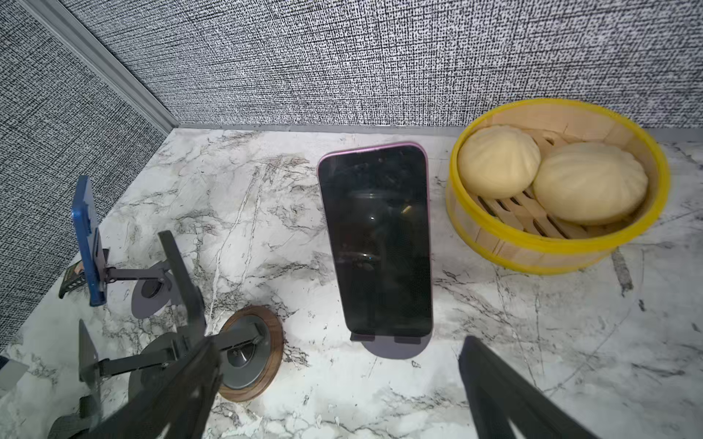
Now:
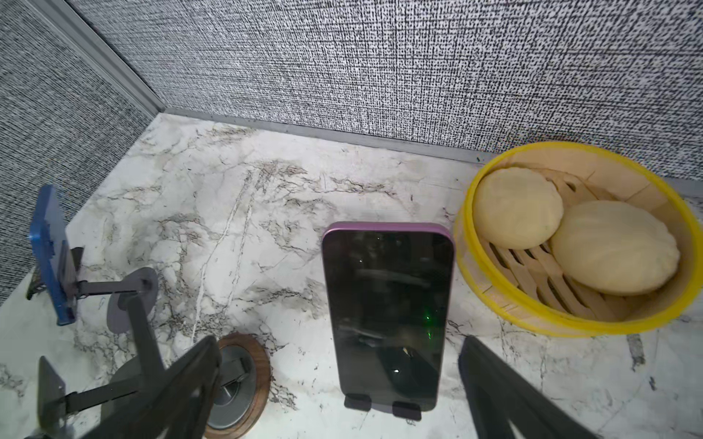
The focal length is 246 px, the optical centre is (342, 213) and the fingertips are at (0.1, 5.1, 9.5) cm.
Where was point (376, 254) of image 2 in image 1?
[363, 174]
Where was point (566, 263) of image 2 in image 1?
[548, 203]
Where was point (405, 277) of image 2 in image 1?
[391, 194]
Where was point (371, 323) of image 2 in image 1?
[366, 246]
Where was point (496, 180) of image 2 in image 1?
[477, 138]
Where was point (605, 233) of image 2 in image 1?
[578, 165]
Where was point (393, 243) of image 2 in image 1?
[376, 161]
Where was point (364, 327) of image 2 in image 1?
[361, 251]
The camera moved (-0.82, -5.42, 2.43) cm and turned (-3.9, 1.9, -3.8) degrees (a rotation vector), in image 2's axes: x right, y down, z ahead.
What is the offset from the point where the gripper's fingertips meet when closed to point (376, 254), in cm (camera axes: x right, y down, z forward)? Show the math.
Same point in image 1: (363, 174)
Lens distortion: small
With the camera's turn undone = (363, 174) rotated by (3.9, -1.9, 3.8) degrees = (358, 158)
Shift in y = 158 - 254 = -96 px
Pixels from centre = 158 - 213 = -55 px
Depth = (focal length · move down - pixels from centre · move ahead) / shift = (246 · (-5.42) - (-55) · 2.43) / (-96) = (-1333.32 - (-133.65)) / (-96) = -1199.67 / (-96) = 12.5 cm
Right of the camera = (x - centre x) · depth / focal length = (376 - 342) · 12.5 / 246 = 1.7 cm
Down from the camera = (y - centre y) · depth / focal length = (254 - 213) · 12.5 / 246 = 2.1 cm
Offset = (right, down, depth) - fingertips = (1.7, 2.1, 12.5) - (0.1, 5.1, 9.5) = (1.6, -3.0, 3.0) cm
Would the fingertips close on that exact spot? no
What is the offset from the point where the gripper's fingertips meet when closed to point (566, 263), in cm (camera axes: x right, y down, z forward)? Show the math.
Same point in image 1: (548, 203)
Lens distortion: small
With the camera's turn undone = (548, 203) rotated by (3.9, -1.9, 3.8) degrees = (536, 200)
Shift in y = 200 - 263 = -63 px
Pixels from centre = 200 - 213 = -13 px
Depth = (focal length · move down - pixels from centre · move ahead) / shift = (246 · (-5.42) - (-13) · 2.43) / (-63) = (-1333.32 - (-31.59)) / (-63) = -1301.73 / (-63) = 20.7 cm
Right of the camera ≈ 19.0 cm
Down from the camera ≈ 4.0 cm
Offset = (right, down, depth) - fingertips = (19.0, 4.0, 20.7) - (0.1, 5.1, 9.5) = (18.9, -1.1, 11.2) cm
Would the fingertips close on that exact spot? no
